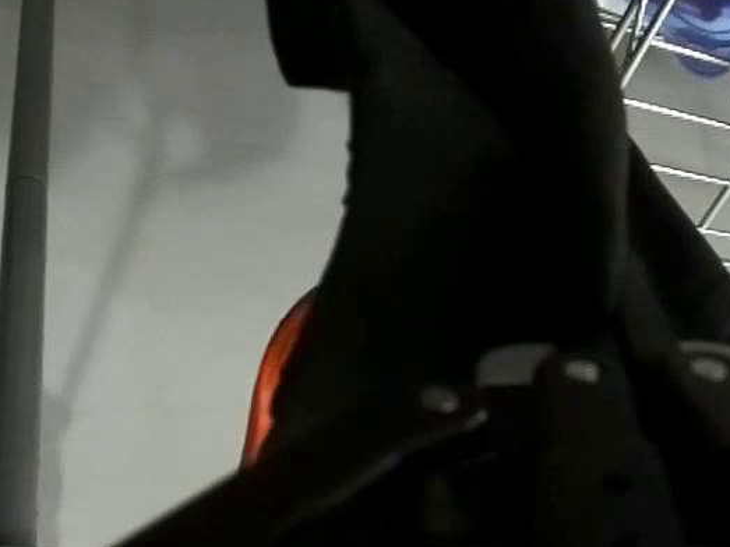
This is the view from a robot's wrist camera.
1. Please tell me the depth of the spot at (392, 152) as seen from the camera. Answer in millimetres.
about 165 millimetres
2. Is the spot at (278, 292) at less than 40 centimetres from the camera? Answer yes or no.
no
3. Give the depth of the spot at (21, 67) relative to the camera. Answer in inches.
about 32.5 inches
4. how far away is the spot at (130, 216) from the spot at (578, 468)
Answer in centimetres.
about 87.2 centimetres
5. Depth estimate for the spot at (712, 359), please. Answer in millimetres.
about 130 millimetres
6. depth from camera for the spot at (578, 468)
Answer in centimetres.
about 10.1 centimetres
